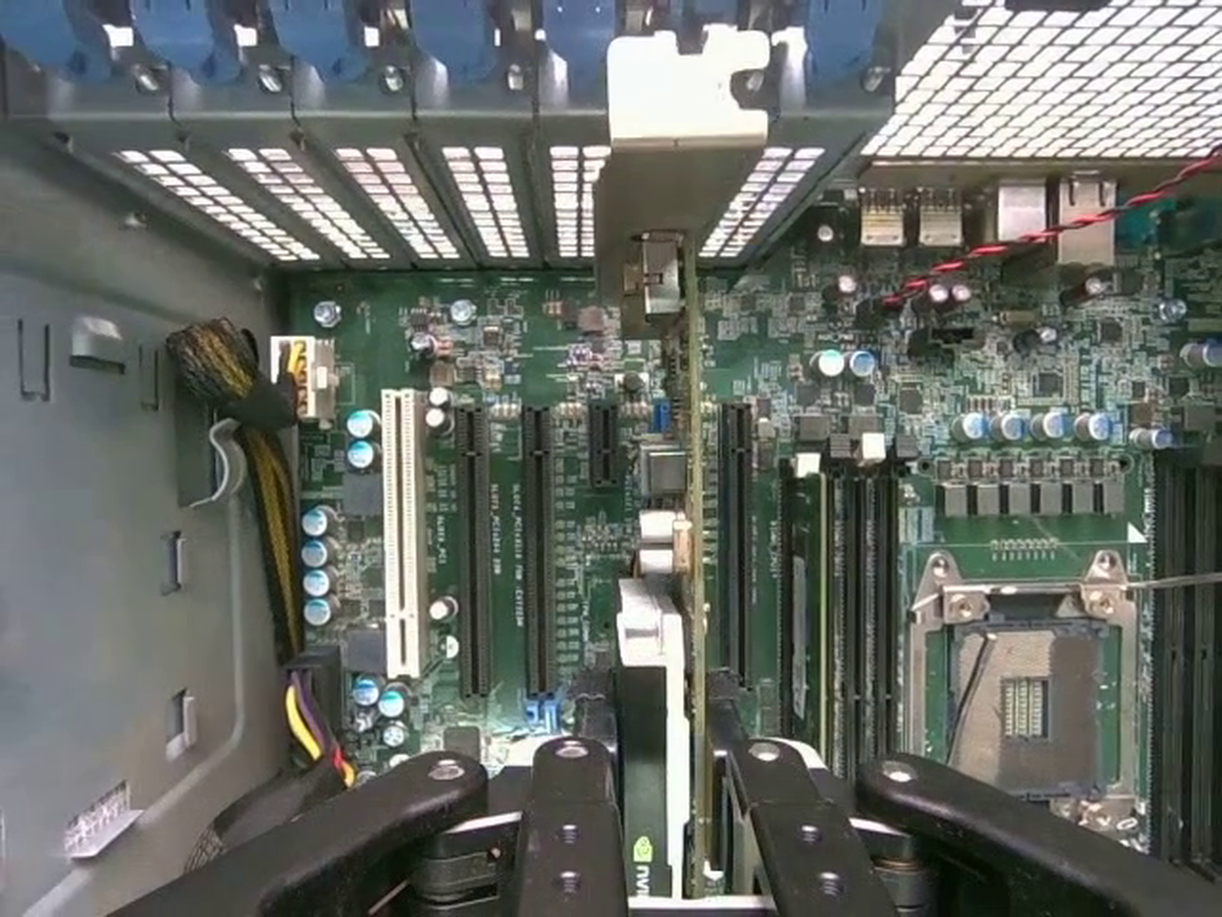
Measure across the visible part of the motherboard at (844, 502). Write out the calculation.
Actual size: about 27.9 cm
Edge pixels: (300, 454), (1158, 530)
Size in pixels = sqrt((1158 - 300)^2 + (530 - 454)^2) = 861 px
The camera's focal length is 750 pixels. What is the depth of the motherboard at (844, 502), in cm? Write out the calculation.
Depth = focal length * actual size / size in pixels = 750 * 27.9 / 861 = 24.3 cm
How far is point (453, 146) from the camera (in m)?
0.139
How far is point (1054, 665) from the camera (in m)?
0.243
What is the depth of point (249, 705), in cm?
21.4
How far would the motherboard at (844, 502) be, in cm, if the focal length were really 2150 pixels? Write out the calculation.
Depth = focal length * actual size / size in pixels = 2150 * 27.9 / 861 = 69.7 cm
